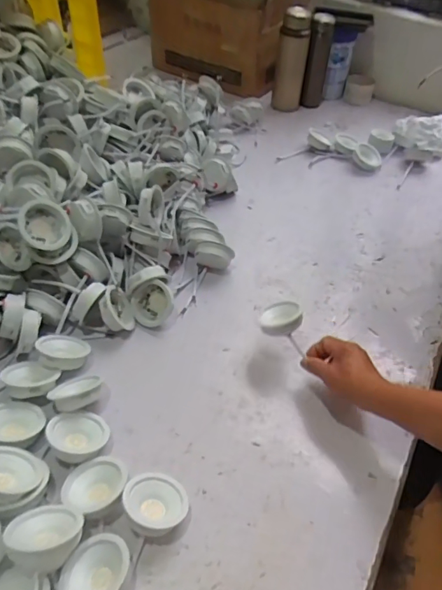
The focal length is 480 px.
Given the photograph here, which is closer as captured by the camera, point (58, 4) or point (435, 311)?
point (435, 311)

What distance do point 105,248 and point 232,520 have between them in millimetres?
455

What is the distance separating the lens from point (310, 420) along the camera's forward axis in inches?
25.03

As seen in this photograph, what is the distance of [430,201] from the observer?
1028 millimetres

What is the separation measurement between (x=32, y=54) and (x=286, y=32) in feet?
2.02

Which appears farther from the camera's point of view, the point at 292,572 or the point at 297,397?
the point at 297,397

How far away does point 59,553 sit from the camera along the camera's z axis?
1.533 feet

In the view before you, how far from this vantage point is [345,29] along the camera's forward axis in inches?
48.16

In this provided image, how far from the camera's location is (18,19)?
91.8cm

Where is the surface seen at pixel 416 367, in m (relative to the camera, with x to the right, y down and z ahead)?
(0.293, 0.108, 0.702)

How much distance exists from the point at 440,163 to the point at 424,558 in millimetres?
1000

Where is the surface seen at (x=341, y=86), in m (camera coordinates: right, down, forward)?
(0.366, -0.632, 1.423)

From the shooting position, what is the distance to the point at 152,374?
67.7 centimetres

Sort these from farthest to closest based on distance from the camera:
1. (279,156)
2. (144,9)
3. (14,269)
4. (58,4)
(144,9), (279,156), (58,4), (14,269)

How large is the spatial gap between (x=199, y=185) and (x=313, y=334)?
14.07 inches

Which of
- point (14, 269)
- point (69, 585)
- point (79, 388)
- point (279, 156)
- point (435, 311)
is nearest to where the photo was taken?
point (69, 585)

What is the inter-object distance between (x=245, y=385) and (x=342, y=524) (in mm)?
212

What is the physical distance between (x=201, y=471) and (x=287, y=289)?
34.2cm

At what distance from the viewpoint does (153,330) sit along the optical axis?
0.73 m

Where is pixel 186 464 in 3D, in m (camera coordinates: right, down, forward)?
(-0.041, 0.208, 0.590)

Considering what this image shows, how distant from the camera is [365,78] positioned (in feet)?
4.45

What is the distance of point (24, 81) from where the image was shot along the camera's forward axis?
32.93 inches

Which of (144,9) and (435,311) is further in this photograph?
(144,9)
